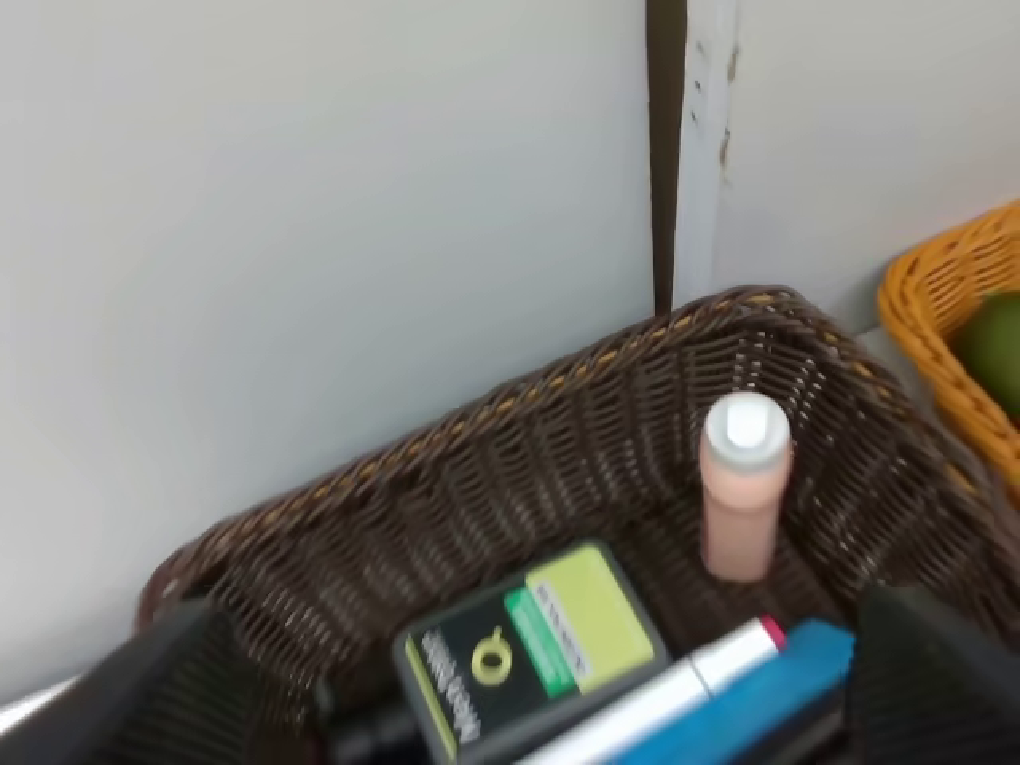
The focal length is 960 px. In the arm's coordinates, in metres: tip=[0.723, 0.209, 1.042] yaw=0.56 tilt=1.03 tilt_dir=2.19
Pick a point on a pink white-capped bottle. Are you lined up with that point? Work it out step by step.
Pink white-capped bottle: pixel (745, 455)
Going straight down, the gripper lands: below the picture
Gap right in the picture: about 0.058 m
Gap up in the picture: about 0.129 m
Picture right, in the arm's axes = (cos(yaw), sin(yaw)) = (cos(0.56), sin(0.56)) = (0.847, 0.531)
Picture up, in the arm's axes = (-sin(yaw), cos(yaw)) = (-0.531, 0.847)
Move = gap right * picture right + gap up * picture up = 0.058 * (0.847, 0.531) + 0.129 * (-0.531, 0.847) = (-0.019, 0.140) m
Target = tip + move = (0.723, 0.209) + (-0.019, 0.140) = (0.704, 0.349) m
Length of the move = sqrt((-0.019)^2 + 0.140^2) = 0.141 m
Lined up (within 0.02 m)? 0.141 >= 0.02, so no
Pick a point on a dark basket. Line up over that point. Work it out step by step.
Dark basket: pixel (582, 447)
Going straight down, the gripper lands: below the picture
Gap right in the picture: about 0.000 m
Gap up in the picture: about 0.172 m
Picture right, in the arm's axes = (cos(yaw), sin(yaw)) = (cos(0.56), sin(0.56)) = (0.847, 0.531)
Picture up, in the arm's axes = (-sin(yaw), cos(yaw)) = (-0.531, 0.847)
Move = gap right * picture right + gap up * picture up = 0.000 * (0.847, 0.531) + 0.172 * (-0.531, 0.847) = (-0.091, 0.146) m
Target = tip + move = (0.723, 0.209) + (-0.091, 0.146) = (0.632, 0.355) m
Length of the move = sqrt((-0.091)^2 + 0.146^2) = 0.172 m
Lined up to begin with (within 0.02 m)? 0.172 >= 0.02, so no
